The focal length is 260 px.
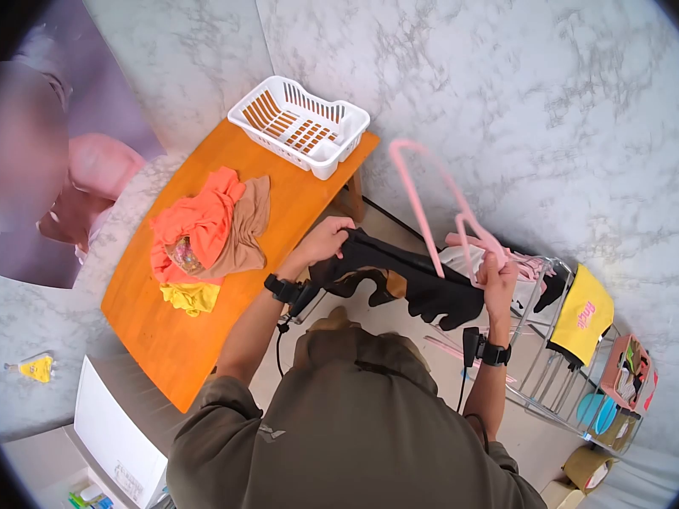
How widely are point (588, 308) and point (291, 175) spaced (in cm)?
111.8

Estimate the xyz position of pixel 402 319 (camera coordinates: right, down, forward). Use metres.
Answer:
(0.340, 0.357, 1.368)

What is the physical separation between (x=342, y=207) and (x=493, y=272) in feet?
3.681

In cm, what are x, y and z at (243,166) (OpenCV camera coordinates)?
(-33.1, -30.1, 82.3)

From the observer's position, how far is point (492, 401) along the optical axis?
32.7cm

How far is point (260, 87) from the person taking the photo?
2.418 feet

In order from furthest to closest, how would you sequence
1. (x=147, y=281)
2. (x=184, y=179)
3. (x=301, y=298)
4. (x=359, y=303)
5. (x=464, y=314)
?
(x=359, y=303), (x=184, y=179), (x=147, y=281), (x=464, y=314), (x=301, y=298)

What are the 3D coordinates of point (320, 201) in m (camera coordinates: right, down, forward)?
(-0.059, -0.167, 0.814)

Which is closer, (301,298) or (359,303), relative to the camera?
(301,298)

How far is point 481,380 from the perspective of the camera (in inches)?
14.30

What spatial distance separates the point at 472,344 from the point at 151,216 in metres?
1.039

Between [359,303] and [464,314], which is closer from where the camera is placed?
[464,314]

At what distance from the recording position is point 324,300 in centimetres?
142.2

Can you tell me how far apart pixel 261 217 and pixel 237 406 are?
0.606m

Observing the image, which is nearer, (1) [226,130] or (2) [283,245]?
(2) [283,245]

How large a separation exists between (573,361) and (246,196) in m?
1.231

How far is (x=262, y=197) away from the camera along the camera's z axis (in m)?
0.786

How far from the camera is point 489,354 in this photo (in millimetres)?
360

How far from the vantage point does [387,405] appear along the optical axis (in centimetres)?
26.3

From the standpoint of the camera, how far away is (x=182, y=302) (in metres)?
0.677

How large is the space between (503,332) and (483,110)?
1.811ft

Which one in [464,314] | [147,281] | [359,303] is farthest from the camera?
[359,303]

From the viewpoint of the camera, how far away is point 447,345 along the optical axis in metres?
0.713
